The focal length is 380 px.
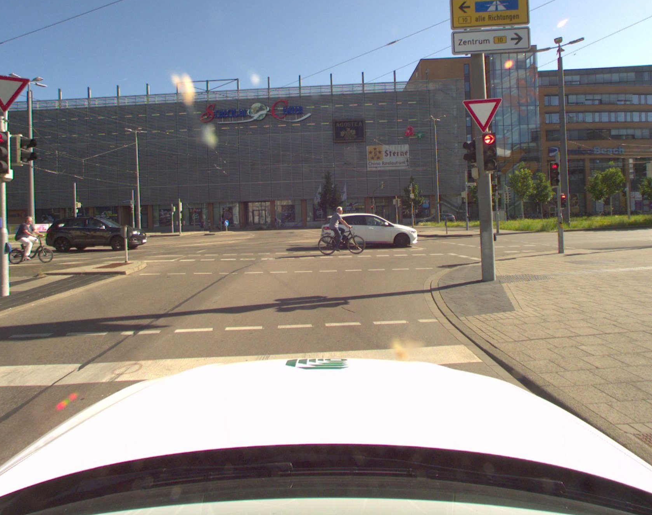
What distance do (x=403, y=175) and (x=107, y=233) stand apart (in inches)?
2010

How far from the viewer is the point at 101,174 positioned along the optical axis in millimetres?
62242

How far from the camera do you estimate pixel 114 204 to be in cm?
6282

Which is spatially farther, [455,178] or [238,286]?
[455,178]

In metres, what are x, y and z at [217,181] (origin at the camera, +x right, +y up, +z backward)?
(-18.52, 12.69, -62.03)

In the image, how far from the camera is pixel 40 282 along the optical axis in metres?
8.67

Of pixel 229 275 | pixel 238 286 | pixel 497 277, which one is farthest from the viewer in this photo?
pixel 229 275

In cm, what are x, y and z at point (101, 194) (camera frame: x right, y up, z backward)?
(-3899, 1069, -6273)

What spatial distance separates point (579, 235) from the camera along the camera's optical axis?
2044 centimetres

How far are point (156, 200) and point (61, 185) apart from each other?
56.7ft

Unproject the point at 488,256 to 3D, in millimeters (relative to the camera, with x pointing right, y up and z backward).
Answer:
(5507, 77, -13192)

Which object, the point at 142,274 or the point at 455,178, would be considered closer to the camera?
the point at 142,274

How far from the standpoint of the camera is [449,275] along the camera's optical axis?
30.5 ft

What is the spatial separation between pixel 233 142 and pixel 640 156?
72640 millimetres

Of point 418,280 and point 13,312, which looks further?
point 418,280

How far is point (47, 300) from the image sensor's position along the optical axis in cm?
698

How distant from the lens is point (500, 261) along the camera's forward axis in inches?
457

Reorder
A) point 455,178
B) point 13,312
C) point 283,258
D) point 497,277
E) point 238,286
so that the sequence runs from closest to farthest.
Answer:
point 13,312
point 238,286
point 497,277
point 283,258
point 455,178

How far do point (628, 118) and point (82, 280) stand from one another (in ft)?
288

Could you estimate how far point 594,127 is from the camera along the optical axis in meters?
66.8

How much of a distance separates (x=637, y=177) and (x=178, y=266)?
278 feet

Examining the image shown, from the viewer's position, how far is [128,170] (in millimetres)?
62118

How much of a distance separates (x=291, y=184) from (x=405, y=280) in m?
55.0
